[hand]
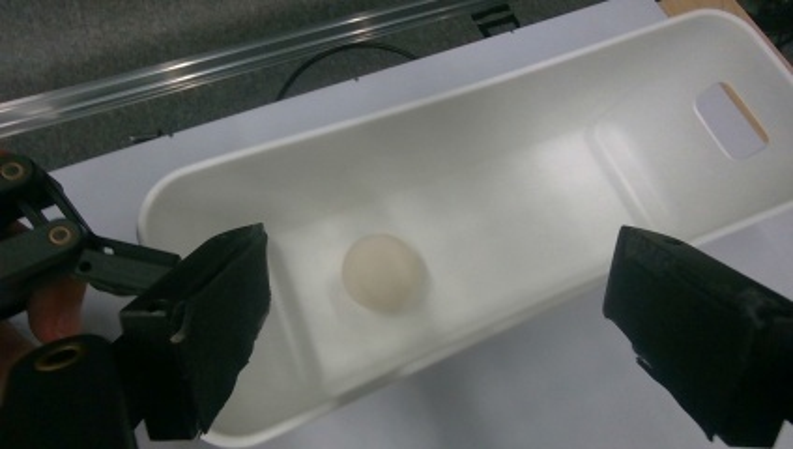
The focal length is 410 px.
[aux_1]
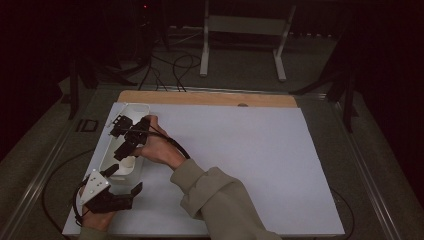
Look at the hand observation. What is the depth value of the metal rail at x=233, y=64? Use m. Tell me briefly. Maybe 1.096 m.
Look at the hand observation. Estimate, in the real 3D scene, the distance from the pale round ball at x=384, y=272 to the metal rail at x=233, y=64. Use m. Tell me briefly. Close to 1.065 m.
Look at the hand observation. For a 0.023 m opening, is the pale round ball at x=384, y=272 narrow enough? No
